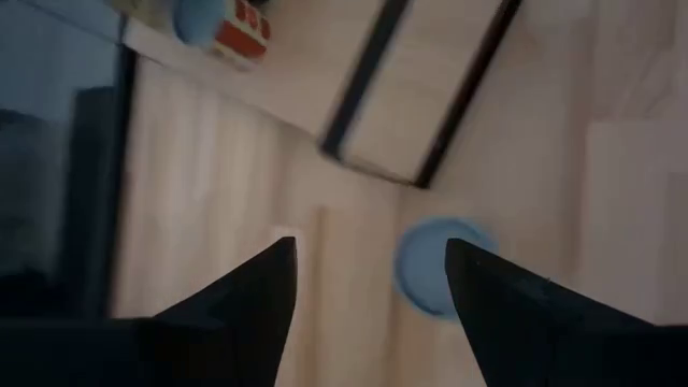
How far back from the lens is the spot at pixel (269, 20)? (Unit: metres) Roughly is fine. 0.32 metres
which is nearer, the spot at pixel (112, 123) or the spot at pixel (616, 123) The spot at pixel (616, 123)
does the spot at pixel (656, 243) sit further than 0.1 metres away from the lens Yep
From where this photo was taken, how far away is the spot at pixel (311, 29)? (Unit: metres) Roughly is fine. 0.30 metres
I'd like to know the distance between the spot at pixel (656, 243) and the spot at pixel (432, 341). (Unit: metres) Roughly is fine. 0.17 metres
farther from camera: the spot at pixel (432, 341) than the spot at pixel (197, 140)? Nope
